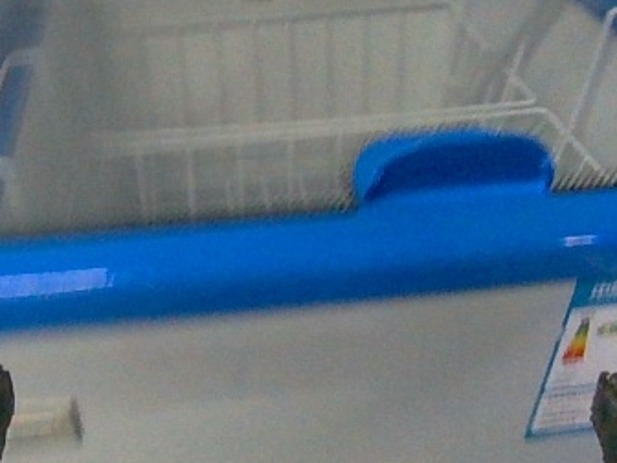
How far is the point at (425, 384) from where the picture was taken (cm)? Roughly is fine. 33 cm
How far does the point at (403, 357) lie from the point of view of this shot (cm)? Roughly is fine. 31 cm
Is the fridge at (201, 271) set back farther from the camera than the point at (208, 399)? no
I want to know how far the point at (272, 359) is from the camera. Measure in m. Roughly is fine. 0.30 m
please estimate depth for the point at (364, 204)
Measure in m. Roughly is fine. 0.29 m
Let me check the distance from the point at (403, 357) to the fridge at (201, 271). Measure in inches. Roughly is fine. 4 in
